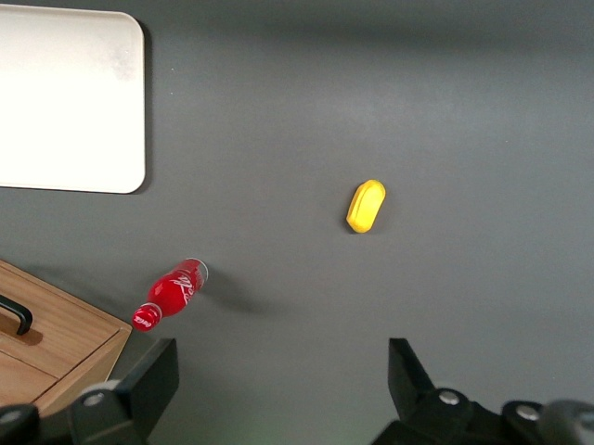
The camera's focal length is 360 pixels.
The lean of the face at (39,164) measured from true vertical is 90°.
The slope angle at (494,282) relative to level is 0°.
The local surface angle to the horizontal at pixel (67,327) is 83°.
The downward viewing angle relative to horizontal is 81°.
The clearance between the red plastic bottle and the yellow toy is 23.7 cm.
